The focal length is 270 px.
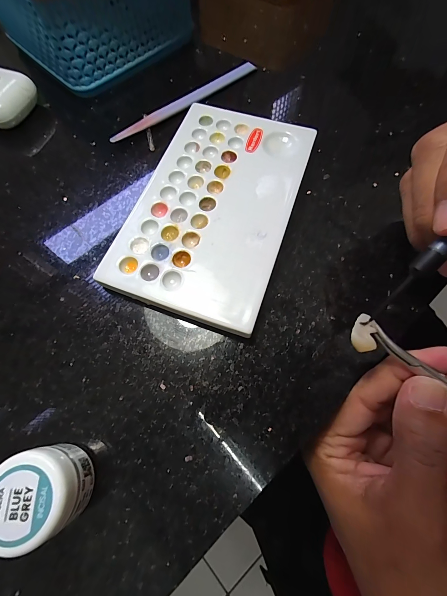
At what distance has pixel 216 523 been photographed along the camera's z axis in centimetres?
12.0

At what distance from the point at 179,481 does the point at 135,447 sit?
2.6cm

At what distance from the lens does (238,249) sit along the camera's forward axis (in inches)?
6.27

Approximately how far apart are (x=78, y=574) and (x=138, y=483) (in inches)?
1.55

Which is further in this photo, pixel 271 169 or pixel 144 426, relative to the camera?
pixel 271 169

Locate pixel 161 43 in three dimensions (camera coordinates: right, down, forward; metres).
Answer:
(-0.053, -0.217, 0.234)

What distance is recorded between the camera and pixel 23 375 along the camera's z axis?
146mm

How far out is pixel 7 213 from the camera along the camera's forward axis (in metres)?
0.184

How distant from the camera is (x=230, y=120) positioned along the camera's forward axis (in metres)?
0.198

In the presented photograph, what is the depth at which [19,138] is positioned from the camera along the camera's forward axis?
210mm

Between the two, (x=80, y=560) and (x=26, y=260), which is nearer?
(x=80, y=560)

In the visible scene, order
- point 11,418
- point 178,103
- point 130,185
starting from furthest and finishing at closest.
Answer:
point 178,103 → point 130,185 → point 11,418

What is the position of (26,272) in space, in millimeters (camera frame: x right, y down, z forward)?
(-121, -16, 168)

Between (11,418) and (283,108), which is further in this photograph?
(283,108)

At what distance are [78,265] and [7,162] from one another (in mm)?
109

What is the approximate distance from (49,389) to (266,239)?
0.142 metres

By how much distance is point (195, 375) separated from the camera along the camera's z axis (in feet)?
0.472

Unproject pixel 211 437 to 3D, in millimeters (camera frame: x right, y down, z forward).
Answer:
(-6, 68, 133)

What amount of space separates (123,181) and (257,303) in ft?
0.429

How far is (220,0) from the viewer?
30.8 centimetres

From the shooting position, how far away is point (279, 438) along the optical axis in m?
0.132

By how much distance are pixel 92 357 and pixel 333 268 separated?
14.7cm

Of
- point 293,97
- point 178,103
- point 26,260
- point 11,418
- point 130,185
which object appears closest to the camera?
point 11,418
